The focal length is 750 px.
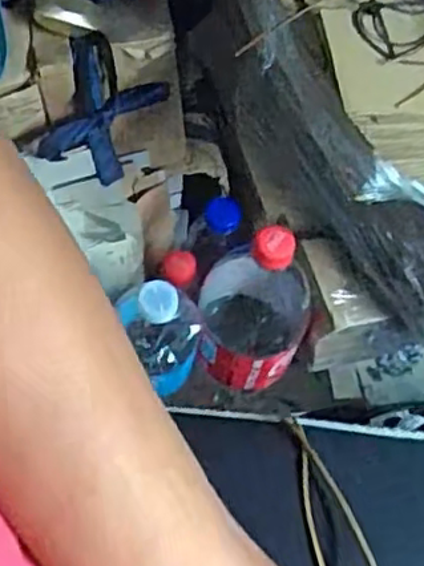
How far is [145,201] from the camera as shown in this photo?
667mm

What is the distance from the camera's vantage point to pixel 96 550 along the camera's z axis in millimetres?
254

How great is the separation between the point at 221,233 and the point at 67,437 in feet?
1.504

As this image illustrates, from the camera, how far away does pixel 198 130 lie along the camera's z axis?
677 mm

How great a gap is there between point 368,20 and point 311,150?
15.7 centimetres

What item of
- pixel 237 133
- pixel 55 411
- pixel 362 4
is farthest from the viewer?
pixel 237 133

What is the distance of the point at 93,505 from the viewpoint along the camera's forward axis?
0.252 metres

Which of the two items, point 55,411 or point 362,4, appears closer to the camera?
point 55,411

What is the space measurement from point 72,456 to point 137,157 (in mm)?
431

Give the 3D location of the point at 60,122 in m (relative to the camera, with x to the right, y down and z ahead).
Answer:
(-0.120, -0.127, 0.573)

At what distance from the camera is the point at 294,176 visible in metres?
0.649

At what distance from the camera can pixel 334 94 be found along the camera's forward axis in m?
0.440

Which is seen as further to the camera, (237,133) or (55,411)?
(237,133)

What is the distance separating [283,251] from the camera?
1.823ft

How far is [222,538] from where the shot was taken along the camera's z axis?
267mm

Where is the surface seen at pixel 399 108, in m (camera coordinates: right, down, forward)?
(0.105, -0.099, 0.416)

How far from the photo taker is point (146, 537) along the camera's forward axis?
0.836ft

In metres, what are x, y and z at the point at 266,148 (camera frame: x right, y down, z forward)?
(0.047, -0.119, 0.646)

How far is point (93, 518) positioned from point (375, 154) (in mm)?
266

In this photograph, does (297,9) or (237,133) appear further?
(237,133)

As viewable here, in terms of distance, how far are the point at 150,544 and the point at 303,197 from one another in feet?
1.447

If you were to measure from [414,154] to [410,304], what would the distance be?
0.211 m

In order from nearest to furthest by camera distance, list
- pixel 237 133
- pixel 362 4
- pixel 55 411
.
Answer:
1. pixel 55 411
2. pixel 362 4
3. pixel 237 133
